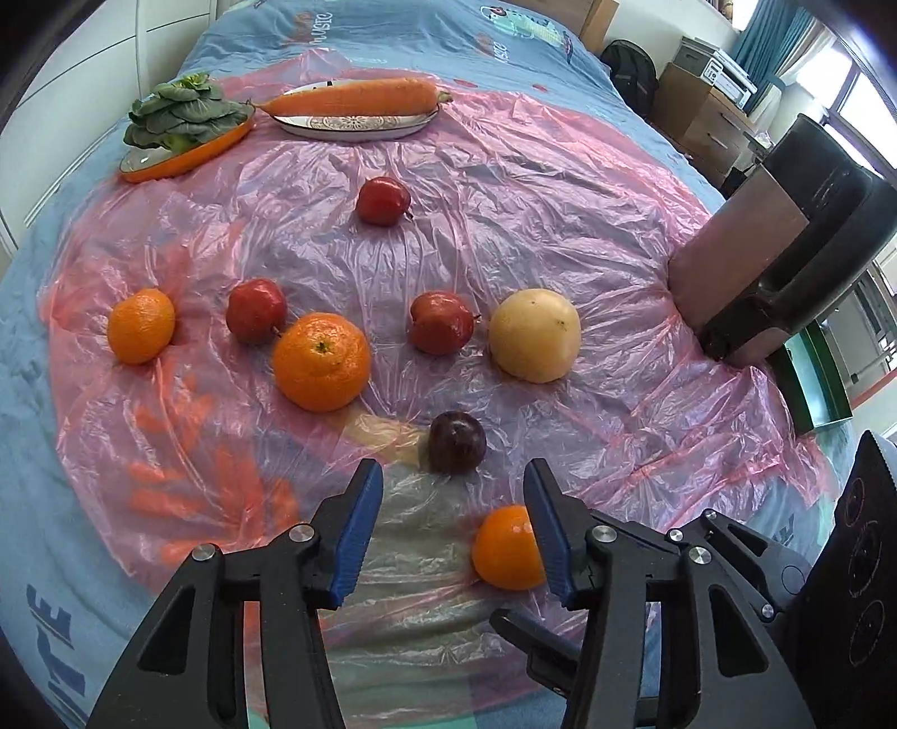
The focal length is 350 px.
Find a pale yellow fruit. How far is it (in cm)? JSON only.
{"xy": [533, 330], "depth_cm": 16.4}
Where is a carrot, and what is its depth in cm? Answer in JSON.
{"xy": [381, 97], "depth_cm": 26.2}
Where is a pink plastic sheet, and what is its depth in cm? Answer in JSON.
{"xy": [185, 449], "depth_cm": 12.0}
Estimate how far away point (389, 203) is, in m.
0.20
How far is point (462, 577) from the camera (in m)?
0.13
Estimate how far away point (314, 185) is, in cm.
21.0
